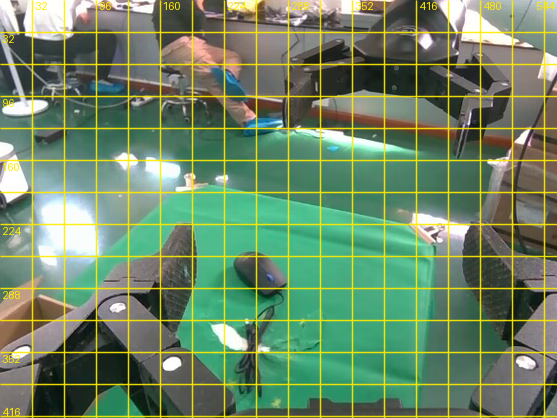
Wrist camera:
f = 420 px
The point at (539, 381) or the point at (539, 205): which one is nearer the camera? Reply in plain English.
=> The closer one is the point at (539, 381).
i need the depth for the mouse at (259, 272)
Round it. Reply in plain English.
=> Roughly 78 cm from the viewpoint.
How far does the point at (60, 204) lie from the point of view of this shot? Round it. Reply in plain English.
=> That's 142 cm.
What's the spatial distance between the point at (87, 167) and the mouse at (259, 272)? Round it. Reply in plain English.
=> About 114 cm.
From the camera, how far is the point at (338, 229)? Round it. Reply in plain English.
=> I'd estimate 94 cm.
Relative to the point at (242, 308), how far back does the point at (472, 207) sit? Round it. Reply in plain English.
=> About 61 cm.
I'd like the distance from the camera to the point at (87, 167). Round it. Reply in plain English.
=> Roughly 165 cm from the viewpoint.
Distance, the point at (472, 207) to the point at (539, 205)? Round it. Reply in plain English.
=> That's roughly 23 cm.
